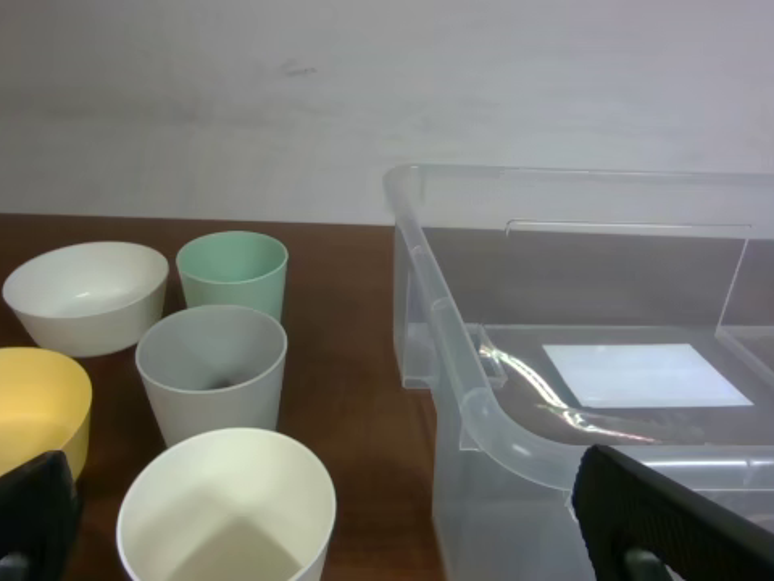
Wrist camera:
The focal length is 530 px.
<question>If you stood behind the camera looking the way it points, which hand would be on the side of the white cup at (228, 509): right or left?
A. right
B. left</question>
<answer>B</answer>
<question>From the viewpoint of someone looking back toward the camera, is the white bowl at (84, 296) on their right or left?
A. left
B. right</question>
<answer>B</answer>
